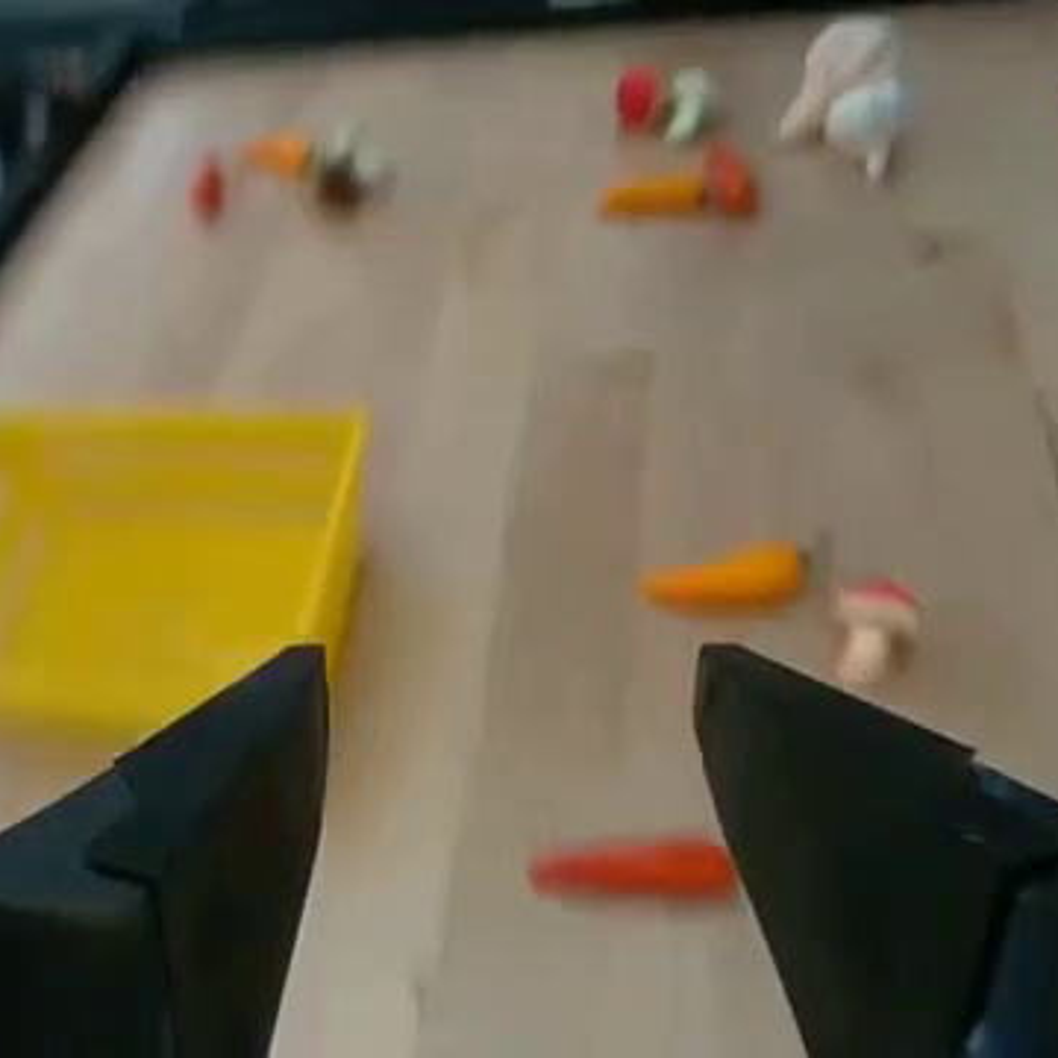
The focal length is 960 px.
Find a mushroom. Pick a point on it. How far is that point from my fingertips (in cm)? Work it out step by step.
Where the fingertips would meet: at (516, 704), depth: about 11.0 cm
Mushroom: at (874, 603), depth: about 28.4 cm
Ahead = object depth - fingertip depth = 28.4 - 11.0 = 17.4 cm
Right of the fingertips: about 12.3 cm
Down from the fingertips: about 0.1 cm
Distance = sqrt(ahead^2 + right^2 + down^2) = sqrt(17.4^2 + 12.3^2 + 0.1^2) = 21.3 cm
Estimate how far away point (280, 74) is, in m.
0.600
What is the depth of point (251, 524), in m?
0.363
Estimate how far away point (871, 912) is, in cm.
7.3
